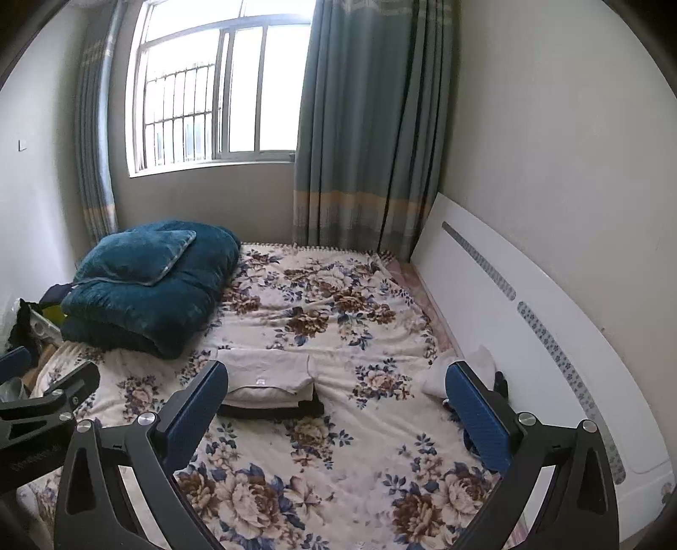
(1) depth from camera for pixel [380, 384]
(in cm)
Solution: 90.5 centimeters
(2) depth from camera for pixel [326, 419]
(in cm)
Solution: 77.7 centimeters
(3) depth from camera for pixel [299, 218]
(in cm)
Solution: 175.3 centimeters
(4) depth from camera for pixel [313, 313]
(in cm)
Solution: 119.8 centimeters
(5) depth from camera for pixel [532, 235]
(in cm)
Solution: 69.3 centimeters
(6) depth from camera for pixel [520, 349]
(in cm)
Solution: 65.8 centimeters
